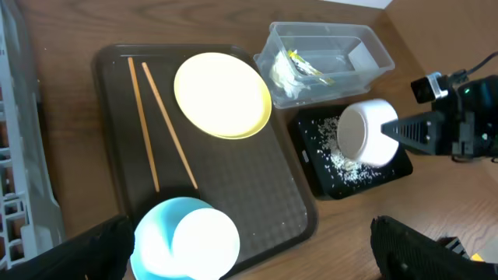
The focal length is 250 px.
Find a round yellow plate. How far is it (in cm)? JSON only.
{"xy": [222, 93], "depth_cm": 47.9}
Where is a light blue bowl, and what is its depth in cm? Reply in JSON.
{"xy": [151, 259], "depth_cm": 32.5}
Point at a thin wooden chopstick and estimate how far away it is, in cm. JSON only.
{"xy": [144, 64], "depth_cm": 44.0}
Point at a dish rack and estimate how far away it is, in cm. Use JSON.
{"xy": [32, 226], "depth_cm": 21.9}
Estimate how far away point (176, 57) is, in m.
0.473
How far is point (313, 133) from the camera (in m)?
0.534
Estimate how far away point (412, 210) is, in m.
0.563
